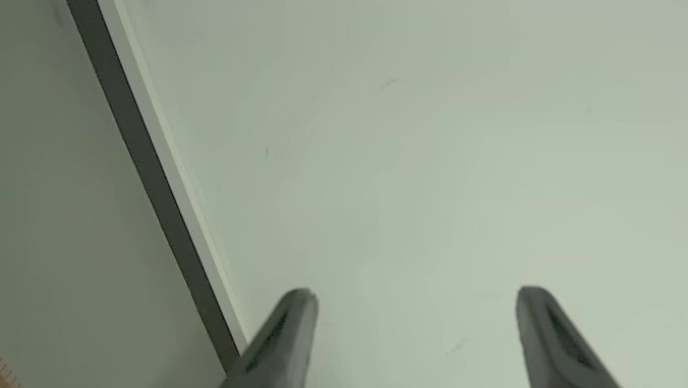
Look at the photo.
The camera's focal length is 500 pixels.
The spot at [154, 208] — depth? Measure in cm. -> Roughly 78.6 cm from the viewpoint.
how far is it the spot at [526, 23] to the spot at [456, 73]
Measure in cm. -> They're about 9.4 cm apart.
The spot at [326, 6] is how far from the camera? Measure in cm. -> I'd estimate 60.7 cm.
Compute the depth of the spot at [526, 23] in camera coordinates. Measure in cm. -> Close to 56.3 cm.
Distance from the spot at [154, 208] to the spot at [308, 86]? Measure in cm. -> roughly 31.7 cm
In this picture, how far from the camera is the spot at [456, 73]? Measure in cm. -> Its depth is about 60.3 cm.
